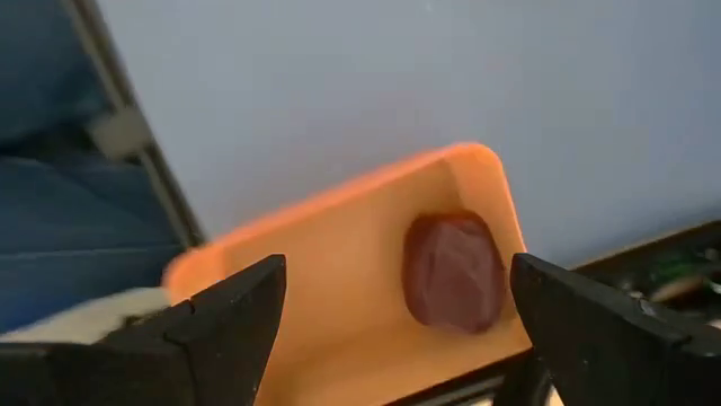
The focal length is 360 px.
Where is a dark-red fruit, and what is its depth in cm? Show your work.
Position in the image: (453, 274)
Edge pixels: (454, 213), (454, 331)
Span in the image = 331 - 213 = 118 px
Actual span ≈ 7.8 cm
Distance = focal length · actual span / span in the image = 360 · 7.8 / 118 = 23.8 cm
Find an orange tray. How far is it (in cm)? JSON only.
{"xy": [339, 283], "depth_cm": 28.5}
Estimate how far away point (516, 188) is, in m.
0.28
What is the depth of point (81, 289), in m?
0.38
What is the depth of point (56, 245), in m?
0.38
